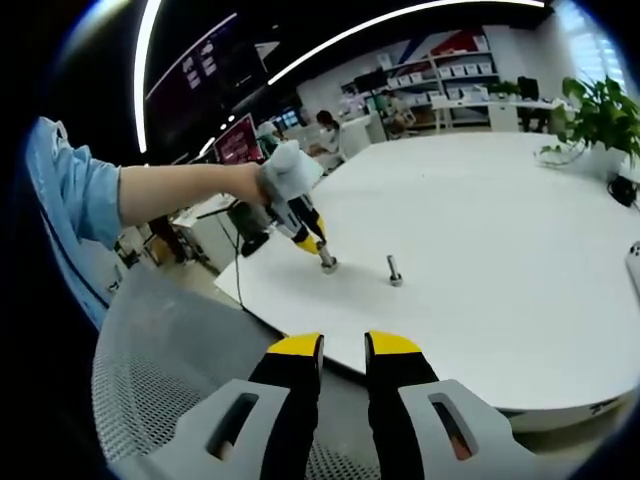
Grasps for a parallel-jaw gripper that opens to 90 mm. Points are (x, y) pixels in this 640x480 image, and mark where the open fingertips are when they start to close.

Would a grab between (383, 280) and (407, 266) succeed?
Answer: Yes

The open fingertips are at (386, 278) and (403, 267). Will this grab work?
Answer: Yes

